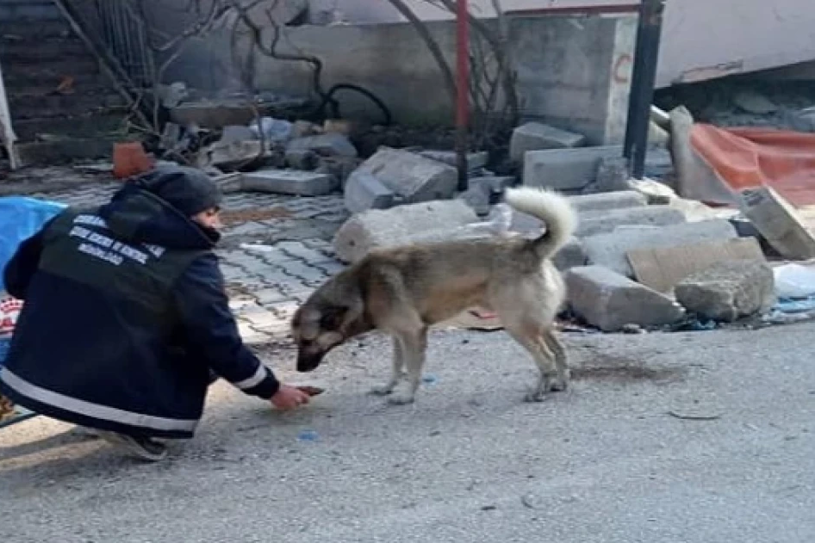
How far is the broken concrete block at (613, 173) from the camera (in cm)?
864.8
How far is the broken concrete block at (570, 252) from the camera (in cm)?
709.8
